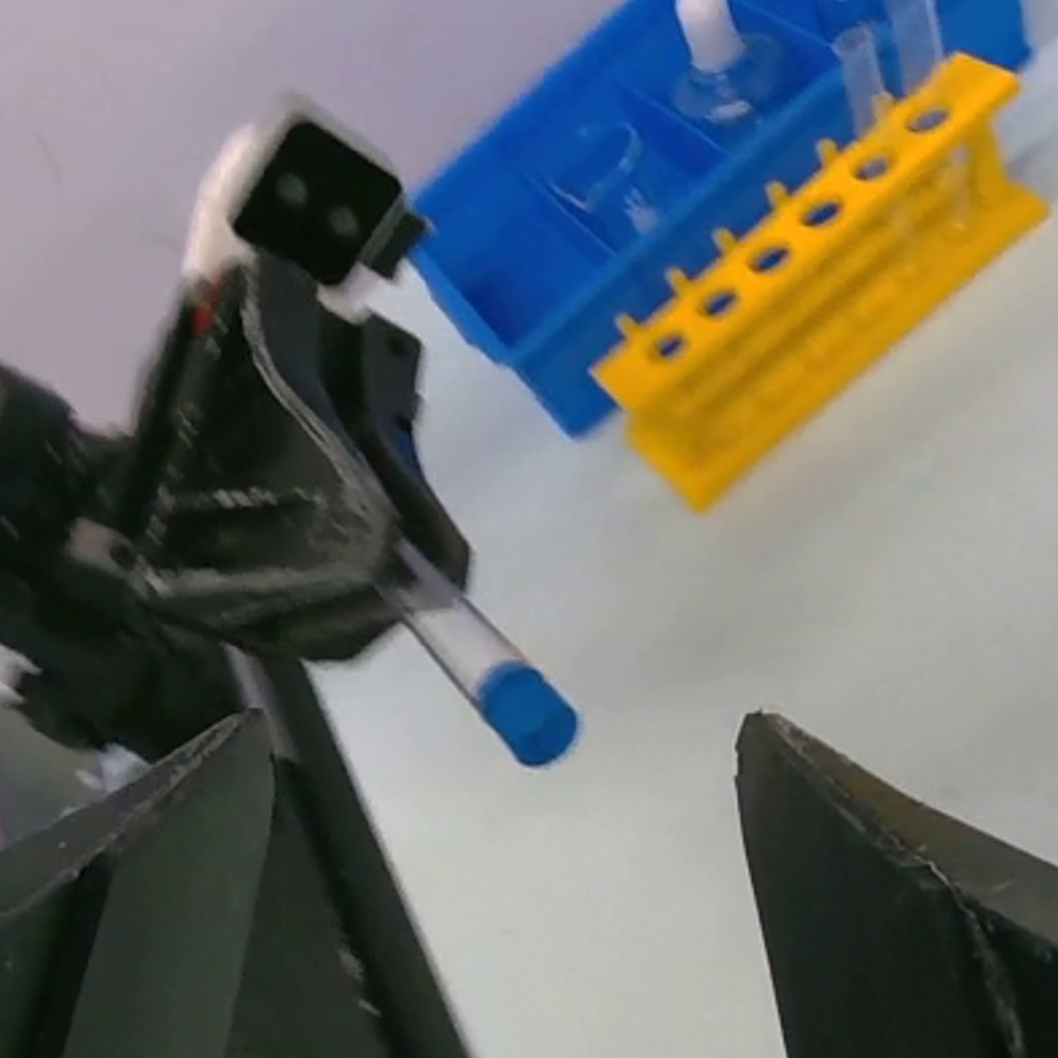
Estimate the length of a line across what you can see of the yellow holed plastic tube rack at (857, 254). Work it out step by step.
Physical span ≈ 23.7 cm
Edge pixels: (630, 441), (993, 128)
Apparent span = sqrt((993 - 630)^2 + (441 - 128)^2) = 479 px
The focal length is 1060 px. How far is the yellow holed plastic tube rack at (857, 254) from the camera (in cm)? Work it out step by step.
Distance from the camera = focal length * physical span / apparent span = 1060 * 23.7 / 479 = 52.4 cm
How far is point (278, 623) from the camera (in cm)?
27.6
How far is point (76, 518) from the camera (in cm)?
33.8
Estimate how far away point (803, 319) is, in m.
0.54
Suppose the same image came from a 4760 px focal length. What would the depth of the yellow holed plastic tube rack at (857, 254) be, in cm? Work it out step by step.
Distance from the camera = focal length * physical span / apparent span = 4760 * 23.7 / 479 = 235.5 cm
